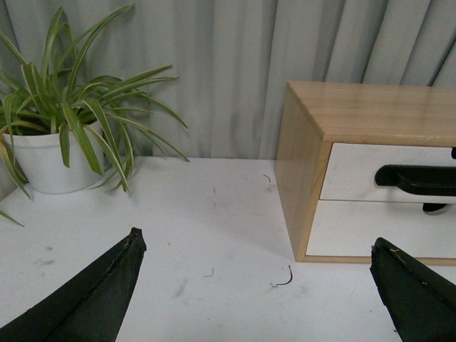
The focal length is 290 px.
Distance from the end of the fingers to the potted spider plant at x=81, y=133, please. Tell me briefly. About 437 mm straight-line.
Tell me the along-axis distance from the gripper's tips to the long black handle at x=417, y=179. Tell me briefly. Still 199 mm.
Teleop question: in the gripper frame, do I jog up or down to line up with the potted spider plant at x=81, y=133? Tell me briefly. Go down.
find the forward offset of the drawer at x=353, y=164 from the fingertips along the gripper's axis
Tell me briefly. The drawer at x=353, y=164: 219 mm.
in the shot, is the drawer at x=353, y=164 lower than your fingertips No.
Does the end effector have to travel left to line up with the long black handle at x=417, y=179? no
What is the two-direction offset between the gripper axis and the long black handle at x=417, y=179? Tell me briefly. Shift 208 mm right and 97 mm down.
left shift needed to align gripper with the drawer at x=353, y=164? no
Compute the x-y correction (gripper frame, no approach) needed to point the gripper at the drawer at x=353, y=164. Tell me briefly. Go 140 mm right and 87 mm down.
